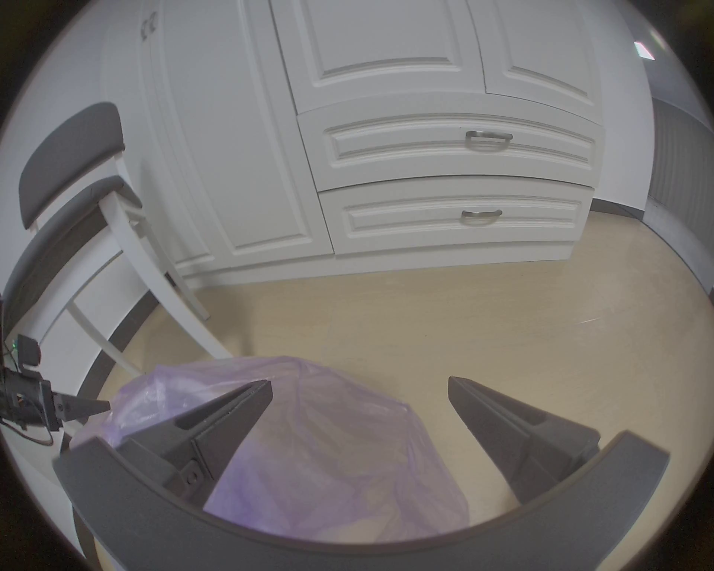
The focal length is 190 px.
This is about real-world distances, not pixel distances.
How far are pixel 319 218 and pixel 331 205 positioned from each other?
5.0 cm

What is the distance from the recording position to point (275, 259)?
582 mm

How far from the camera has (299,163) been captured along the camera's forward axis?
0.389m

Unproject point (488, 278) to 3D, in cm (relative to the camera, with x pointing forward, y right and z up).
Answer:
(47.2, 36.9, 2.1)

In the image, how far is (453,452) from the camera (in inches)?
8.39

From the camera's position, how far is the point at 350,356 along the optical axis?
384 mm

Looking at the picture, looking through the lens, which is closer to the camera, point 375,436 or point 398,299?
point 375,436

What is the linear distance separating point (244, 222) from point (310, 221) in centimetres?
20.7

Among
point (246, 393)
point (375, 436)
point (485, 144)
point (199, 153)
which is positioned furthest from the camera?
point (199, 153)

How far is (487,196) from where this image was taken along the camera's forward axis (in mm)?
382

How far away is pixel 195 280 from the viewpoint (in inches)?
27.90

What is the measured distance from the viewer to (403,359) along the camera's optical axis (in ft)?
1.167

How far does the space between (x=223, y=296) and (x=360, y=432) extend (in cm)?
67.5

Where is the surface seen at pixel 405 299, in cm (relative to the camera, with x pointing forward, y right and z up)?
(47.9, 12.6, -3.4)

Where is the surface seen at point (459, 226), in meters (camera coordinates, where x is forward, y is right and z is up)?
(0.449, 0.265, 0.152)

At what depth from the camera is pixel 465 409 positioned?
0.073m

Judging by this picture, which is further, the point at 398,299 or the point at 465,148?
the point at 398,299

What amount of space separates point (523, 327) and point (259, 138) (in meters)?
0.733

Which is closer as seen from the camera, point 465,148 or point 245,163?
point 465,148

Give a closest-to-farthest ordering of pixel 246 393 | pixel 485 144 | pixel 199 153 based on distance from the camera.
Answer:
pixel 246 393 < pixel 485 144 < pixel 199 153

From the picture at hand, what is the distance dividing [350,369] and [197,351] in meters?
0.468

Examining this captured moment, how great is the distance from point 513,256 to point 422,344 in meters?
0.413

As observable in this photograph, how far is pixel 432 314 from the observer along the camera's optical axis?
42.4 cm
